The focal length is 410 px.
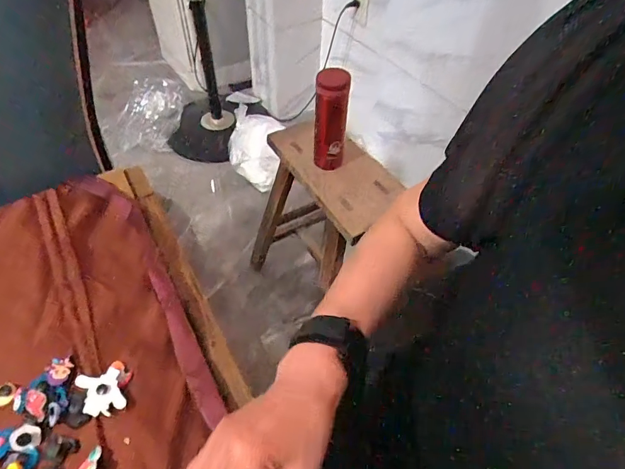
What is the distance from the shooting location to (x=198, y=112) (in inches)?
59.11

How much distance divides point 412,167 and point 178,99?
0.856 m

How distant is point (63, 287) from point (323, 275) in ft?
1.664

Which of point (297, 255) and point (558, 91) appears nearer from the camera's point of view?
point (558, 91)

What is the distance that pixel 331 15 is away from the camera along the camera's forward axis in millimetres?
1310

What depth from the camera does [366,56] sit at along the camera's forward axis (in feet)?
3.987

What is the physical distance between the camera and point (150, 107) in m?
1.482

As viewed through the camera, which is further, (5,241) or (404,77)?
(404,77)

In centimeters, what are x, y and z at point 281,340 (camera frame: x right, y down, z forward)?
(-8.1, 27.2, 106.3)

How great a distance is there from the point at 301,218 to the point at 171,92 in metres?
0.758

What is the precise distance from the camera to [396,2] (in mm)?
898

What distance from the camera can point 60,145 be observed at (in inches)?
21.90

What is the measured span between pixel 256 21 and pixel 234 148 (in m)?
0.458

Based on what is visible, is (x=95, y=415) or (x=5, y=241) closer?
(x=95, y=415)

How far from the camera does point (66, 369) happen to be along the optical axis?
39.3 centimetres

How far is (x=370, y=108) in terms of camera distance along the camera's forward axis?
1258 millimetres

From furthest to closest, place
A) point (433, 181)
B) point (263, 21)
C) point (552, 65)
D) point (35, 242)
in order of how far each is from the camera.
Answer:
point (263, 21) → point (35, 242) → point (433, 181) → point (552, 65)

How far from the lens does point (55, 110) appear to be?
1.747ft

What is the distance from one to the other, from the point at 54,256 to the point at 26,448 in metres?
0.219

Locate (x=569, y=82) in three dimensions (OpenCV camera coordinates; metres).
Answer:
(0.159, -0.095, 0.268)

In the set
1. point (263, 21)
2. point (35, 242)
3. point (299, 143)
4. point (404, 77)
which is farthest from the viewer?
point (263, 21)

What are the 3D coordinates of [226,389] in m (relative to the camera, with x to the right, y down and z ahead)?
(-0.085, 0.151, 0.398)

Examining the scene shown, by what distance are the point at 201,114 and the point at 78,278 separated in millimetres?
1154
